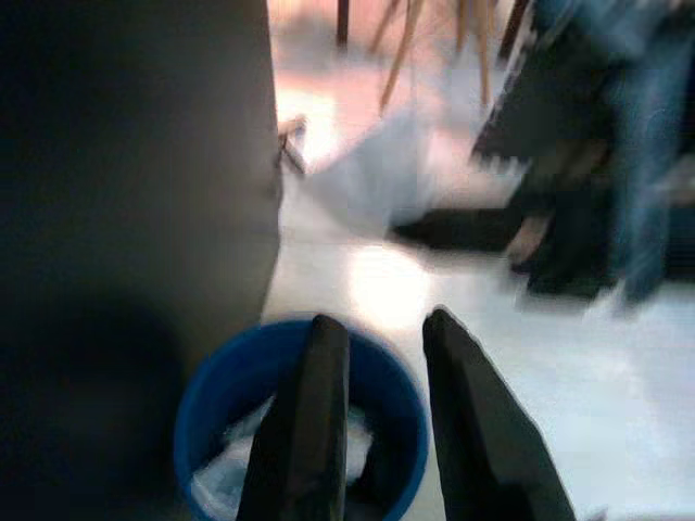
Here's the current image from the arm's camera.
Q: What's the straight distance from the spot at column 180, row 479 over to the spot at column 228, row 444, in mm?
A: Somewhere around 132 millimeters.
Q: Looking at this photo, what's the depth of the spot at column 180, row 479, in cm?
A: Depth: 42 centimeters.
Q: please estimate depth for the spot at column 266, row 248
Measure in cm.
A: 83 centimeters or so.
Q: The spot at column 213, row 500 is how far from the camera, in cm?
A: Close to 43 centimeters.
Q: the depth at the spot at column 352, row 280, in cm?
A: 89 centimeters.
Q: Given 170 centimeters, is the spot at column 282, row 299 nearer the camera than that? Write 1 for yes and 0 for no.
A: 1
